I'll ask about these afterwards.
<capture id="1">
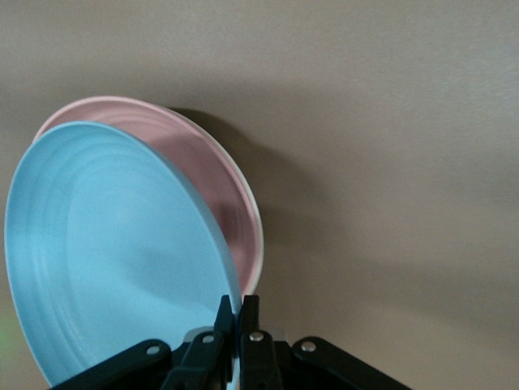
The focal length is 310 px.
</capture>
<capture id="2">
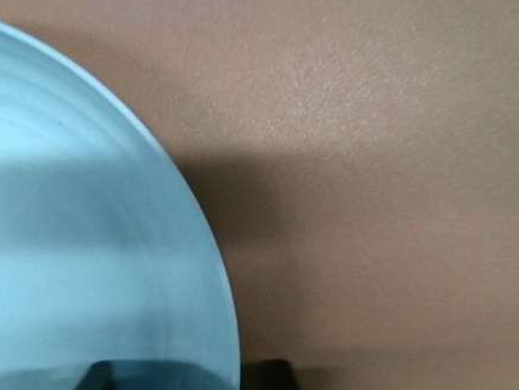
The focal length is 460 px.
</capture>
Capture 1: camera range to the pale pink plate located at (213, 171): 218 mm
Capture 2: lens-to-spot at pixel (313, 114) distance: 139 mm
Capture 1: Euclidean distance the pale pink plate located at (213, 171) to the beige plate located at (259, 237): 56 mm
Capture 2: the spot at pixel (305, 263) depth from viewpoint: 143 mm
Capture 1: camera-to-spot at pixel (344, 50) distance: 196 mm
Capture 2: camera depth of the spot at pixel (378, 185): 141 mm
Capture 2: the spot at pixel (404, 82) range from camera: 139 mm
